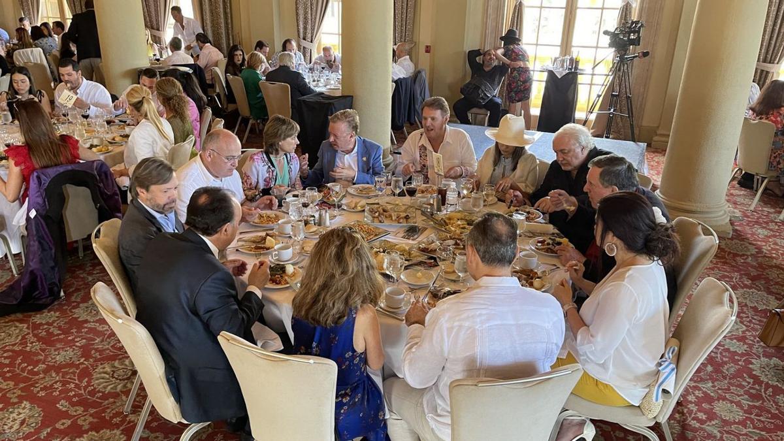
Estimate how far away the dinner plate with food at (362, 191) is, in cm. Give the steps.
Edge pixels: (347, 192), (378, 192)
Physical span ≈ 20.0 cm
Span in the image = 378 − 347 = 31 px
Focal length ≈ 570 px
Distance = focal length × physical span ÷ span in the image = 570 × 20.0 ÷ 31 = 367.7 cm
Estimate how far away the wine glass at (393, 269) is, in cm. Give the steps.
Edge pixels: (394, 252), (394, 282)
Physical span ≈ 12.9 cm
Span in the image = 282 − 252 = 30 px
Distance = focal length × physical span ÷ span in the image = 570 × 12.9 ÷ 30 = 245.1 cm
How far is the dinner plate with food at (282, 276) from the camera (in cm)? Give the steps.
Edge pixels: (270, 275), (301, 275)
Physical span ≈ 13.8 cm
Span in the image = 301 − 270 = 31 px
Distance = focal length × physical span ÷ span in the image = 570 × 13.8 ÷ 31 = 253.7 cm
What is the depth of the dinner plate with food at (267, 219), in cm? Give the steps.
Edge pixels: (247, 222), (286, 216)
Physical span ≈ 21.7 cm
Span in the image = √((286 − 247)² + (222 − 216)²) = 39 px
Distance = focal length × physical span ÷ span in the image = 570 × 21.7 ÷ 39 = 317.2 cm
